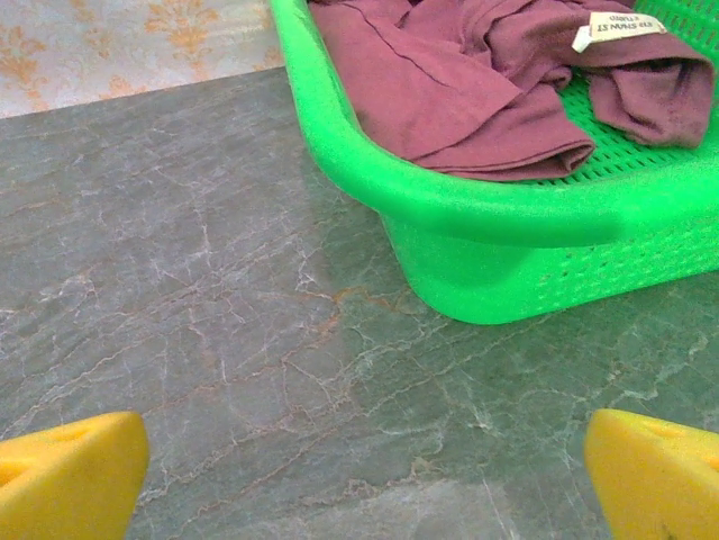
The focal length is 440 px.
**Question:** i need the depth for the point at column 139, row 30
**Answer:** Looks like 36.8 cm.

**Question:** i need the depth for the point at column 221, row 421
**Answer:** Looks like 16.9 cm.

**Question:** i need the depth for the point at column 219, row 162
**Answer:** Looks like 28.6 cm.

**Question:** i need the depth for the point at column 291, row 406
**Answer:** Looks like 17.0 cm.

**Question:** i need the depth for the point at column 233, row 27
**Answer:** Looks like 38.2 cm.

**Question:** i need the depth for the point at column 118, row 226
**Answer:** Looks like 25.1 cm.

